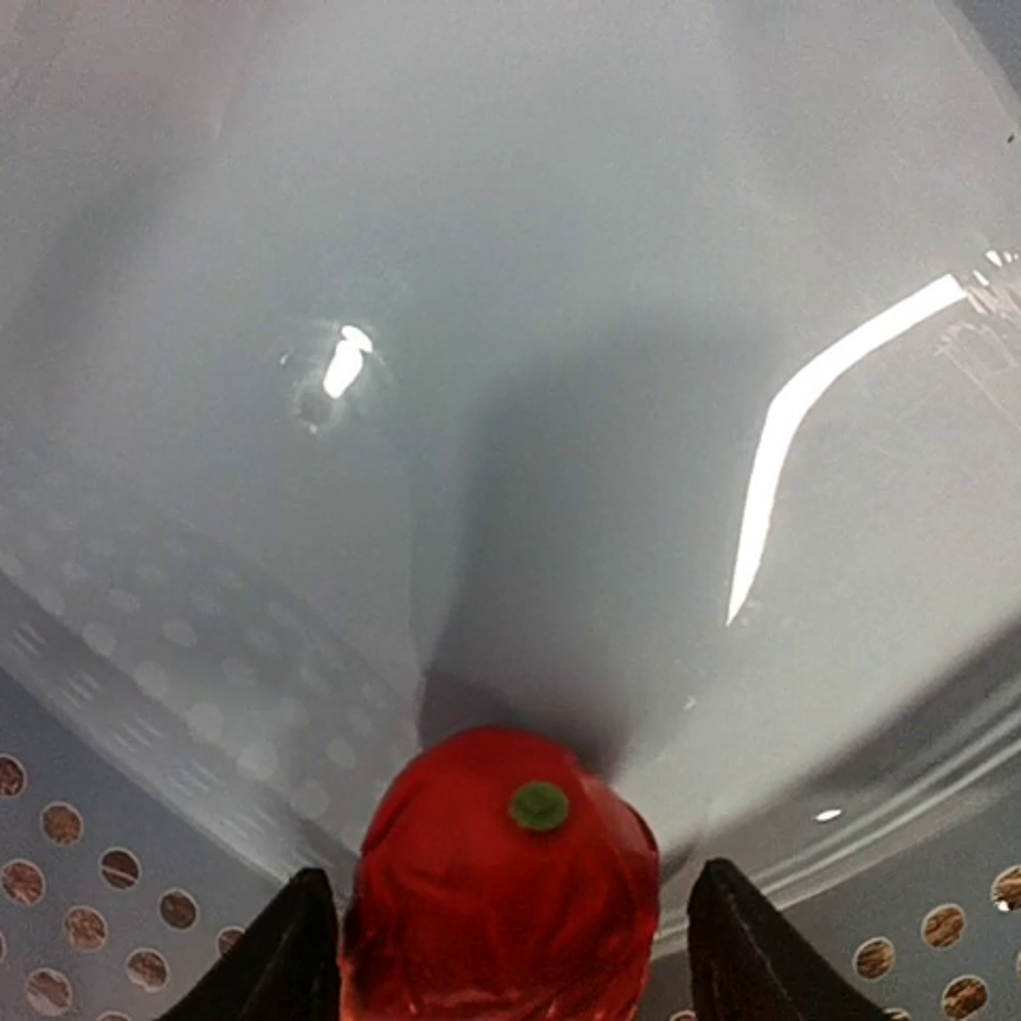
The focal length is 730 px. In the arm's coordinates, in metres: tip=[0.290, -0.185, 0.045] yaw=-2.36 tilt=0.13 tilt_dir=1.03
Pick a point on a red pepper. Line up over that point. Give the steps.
Red pepper: at (505, 905)
Spot straight below the gripper: (535, 766)
Offset right in the picture ≈ -0.001 m
Offset up in the picture ≈ 0.016 m, ignoring height (the point only appears below the landing spot because of the viewpoint)
Picture right, in the arm's axes = (cos(yaw), sin(yaw)) = (cos(-2.36), sin(-2.36)) = (-0.710, -0.704)
Picture up, in the arm's axes = (-sin(yaw), cos(yaw)) = (0.704, -0.710)
Move = offset right * picture right + offset up * picture up = -0.001 * (-0.710, -0.704) + 0.016 * (0.704, -0.710) = (0.012, -0.011) m
Target = tip + move = (0.290, -0.185) + (0.012, -0.011) = (0.302, -0.196) m
Distance to move = sqrt(0.012^2 + (-0.011)^2) = 0.016 m
Lined up before the move (within 0.02 m)? 0.016 < 0.02, so yes
